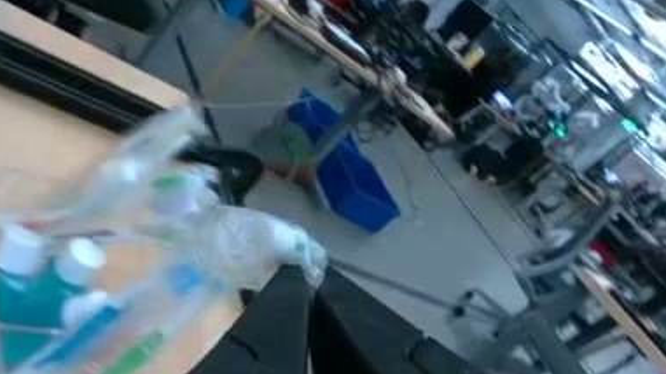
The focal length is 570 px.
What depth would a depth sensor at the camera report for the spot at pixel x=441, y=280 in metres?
Around 3.72 m.
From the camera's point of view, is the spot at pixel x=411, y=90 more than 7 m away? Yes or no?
no
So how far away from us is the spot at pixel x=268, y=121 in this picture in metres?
About 3.54 m.
